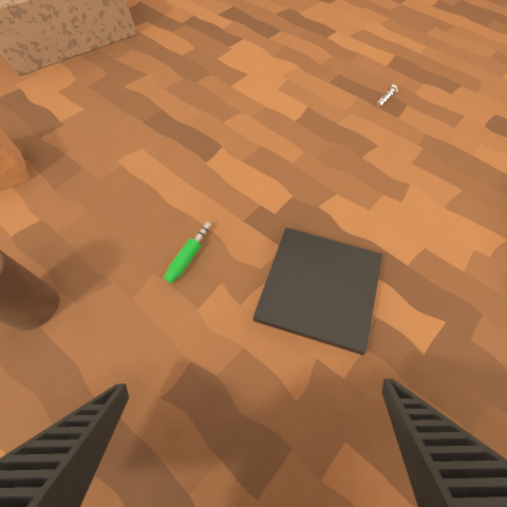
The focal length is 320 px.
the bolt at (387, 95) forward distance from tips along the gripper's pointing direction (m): 0.170
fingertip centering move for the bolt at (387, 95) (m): right 0.088, up 0.109
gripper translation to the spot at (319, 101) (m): right 0.039, up 0.104, forward 0.170
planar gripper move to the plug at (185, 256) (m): left 0.038, up 0.029
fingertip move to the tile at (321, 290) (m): right 0.029, up 0.015, forward 0.047
